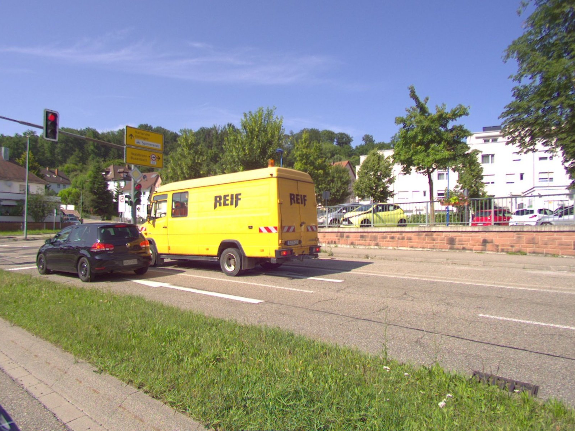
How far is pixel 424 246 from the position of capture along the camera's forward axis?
14910mm

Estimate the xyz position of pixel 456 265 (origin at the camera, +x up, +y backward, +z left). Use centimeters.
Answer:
(-144, -1102, -498)

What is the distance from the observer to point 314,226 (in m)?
9.99

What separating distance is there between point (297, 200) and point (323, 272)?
2.10 m

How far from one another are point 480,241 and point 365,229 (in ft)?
14.6

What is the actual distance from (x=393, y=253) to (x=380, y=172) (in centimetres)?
2821

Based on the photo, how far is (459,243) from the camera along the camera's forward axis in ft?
46.6

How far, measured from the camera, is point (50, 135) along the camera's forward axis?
15409mm

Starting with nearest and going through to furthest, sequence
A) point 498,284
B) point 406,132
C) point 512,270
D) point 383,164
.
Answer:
point 498,284 < point 512,270 < point 406,132 < point 383,164

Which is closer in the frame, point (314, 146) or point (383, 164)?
point (314, 146)

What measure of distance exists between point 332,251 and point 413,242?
3.69 meters

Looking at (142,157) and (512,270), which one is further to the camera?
(142,157)

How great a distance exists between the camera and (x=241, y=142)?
21092 millimetres

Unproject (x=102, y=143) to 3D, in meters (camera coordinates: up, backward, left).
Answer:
(3.49, -17.28, 9.25)

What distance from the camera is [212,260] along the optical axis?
9883 millimetres

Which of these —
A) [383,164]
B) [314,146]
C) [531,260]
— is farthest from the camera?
[383,164]

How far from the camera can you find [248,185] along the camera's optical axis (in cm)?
927

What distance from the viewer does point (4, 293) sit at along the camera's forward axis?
239 inches

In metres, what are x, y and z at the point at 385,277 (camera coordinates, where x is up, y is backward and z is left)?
(-1.51, -9.17, -2.43)

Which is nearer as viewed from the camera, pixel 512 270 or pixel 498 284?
pixel 498 284

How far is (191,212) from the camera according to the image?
10.4m

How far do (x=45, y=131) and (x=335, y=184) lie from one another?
39.9m

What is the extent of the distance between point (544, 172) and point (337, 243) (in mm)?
44136
